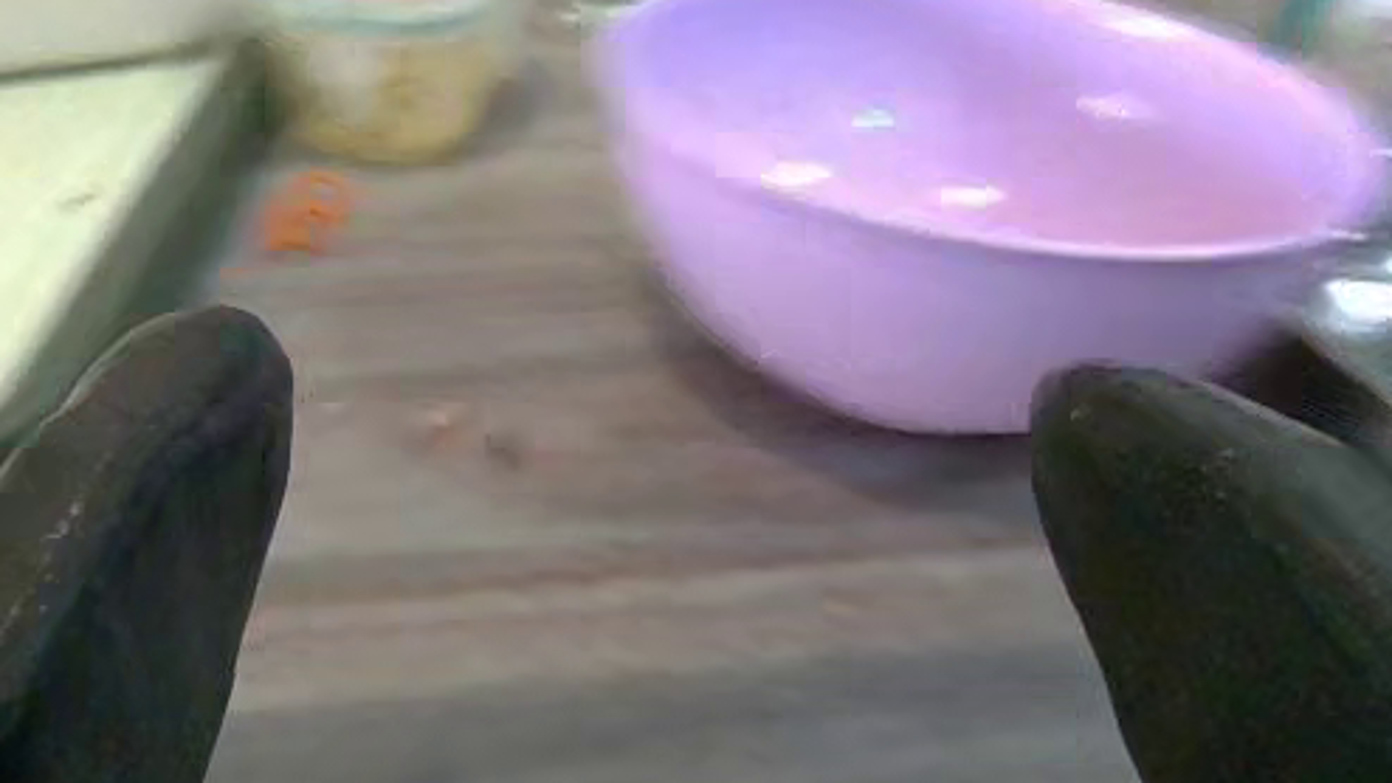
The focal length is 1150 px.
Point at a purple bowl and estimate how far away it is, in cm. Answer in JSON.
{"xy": [993, 184], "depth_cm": 26.6}
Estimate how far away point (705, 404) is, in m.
0.229
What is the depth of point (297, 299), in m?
0.256
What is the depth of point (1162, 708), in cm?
8.1
